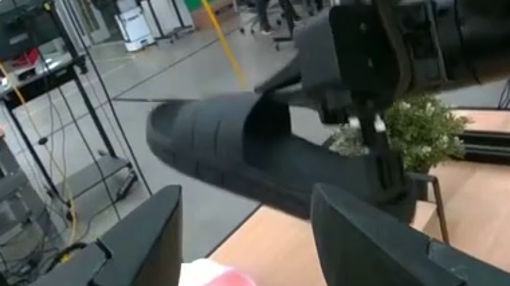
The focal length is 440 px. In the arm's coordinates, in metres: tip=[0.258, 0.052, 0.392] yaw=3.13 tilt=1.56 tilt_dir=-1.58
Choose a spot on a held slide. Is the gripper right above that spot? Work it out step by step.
Held slide: at (239, 151)
Going straight down, the gripper lands: below the picture
Error right in the picture ~ -0.007 m
Error up in the picture ~ 0.208 m
Picture right, in the arm's axes = (cos(yaw), sin(yaw)) = (cos(3.13), sin(3.13)) = (-1.000, 0.012)
Picture up, in the arm's axes = (-sin(yaw), cos(yaw)) = (-0.012, -1.000)
Move = error right * picture right + error up * picture up = -0.007 * (-1.000, 0.012) + 0.208 * (-0.012, -1.000) = (0.005, -0.208) m
New position = tip + move = (0.258, 0.052) + (0.005, -0.208) = (0.263, -0.156) m
Length of the move = sqrt(0.005**2 + (-0.208)**2) = 0.208 m
Lined up (within 0.02 m)? 0.208 >= 0.02, so no
